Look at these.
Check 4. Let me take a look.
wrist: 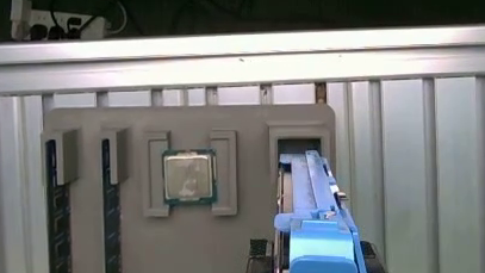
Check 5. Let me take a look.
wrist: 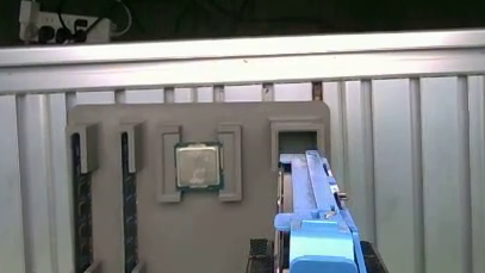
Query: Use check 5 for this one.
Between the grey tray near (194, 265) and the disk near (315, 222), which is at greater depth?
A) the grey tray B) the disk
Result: A) the grey tray
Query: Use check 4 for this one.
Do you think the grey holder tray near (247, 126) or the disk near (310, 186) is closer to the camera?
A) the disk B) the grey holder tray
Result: A) the disk
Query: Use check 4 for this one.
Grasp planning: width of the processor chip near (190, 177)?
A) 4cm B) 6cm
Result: A) 4cm
